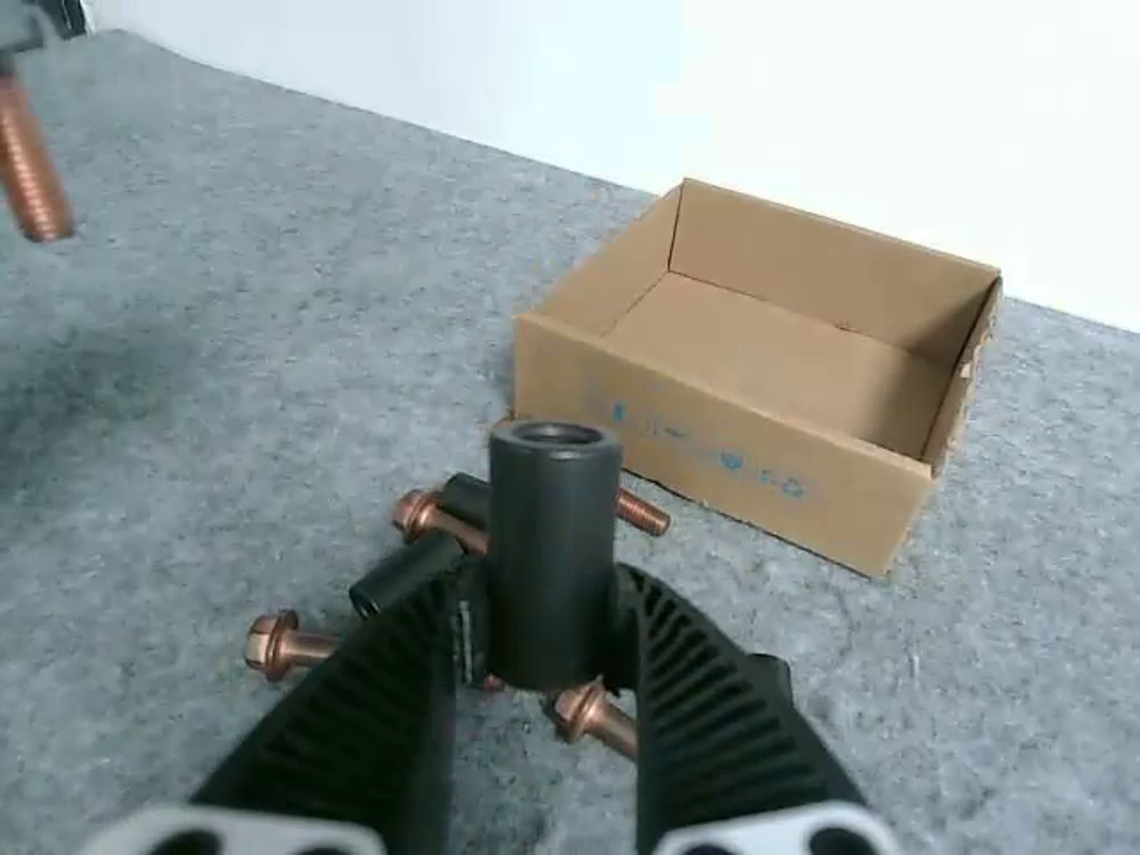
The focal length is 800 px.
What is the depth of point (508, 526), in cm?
11.4
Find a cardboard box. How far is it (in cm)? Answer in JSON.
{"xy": [777, 357], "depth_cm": 36.5}
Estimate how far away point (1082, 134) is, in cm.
37.1
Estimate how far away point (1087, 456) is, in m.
0.33
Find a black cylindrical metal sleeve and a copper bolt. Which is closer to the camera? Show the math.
Black cylindrical metal sleeve: at (556, 471), depth: about 11.0 cm
Copper bolt: at (579, 711), depth: about 22.0 cm
Comparison: 11.0 < 22.0
Answer: black cylindrical metal sleeve
